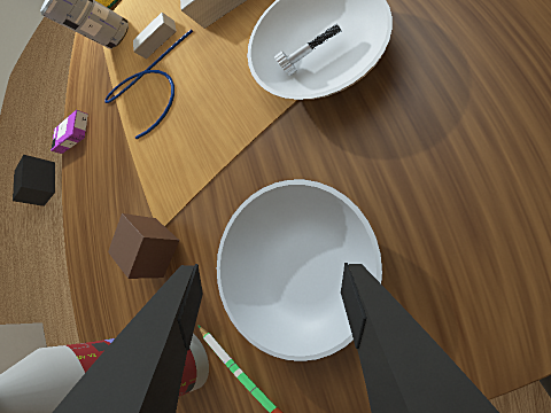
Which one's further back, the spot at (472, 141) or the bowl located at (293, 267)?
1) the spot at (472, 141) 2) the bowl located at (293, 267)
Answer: 2
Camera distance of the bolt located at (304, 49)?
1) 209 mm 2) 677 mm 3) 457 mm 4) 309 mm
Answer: 1
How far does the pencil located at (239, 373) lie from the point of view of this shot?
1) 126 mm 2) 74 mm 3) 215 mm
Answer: 3
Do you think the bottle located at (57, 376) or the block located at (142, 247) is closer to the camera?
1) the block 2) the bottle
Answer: 2
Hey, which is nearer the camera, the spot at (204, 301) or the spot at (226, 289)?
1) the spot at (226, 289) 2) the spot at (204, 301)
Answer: 1
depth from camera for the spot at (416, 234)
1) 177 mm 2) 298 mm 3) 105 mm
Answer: 1
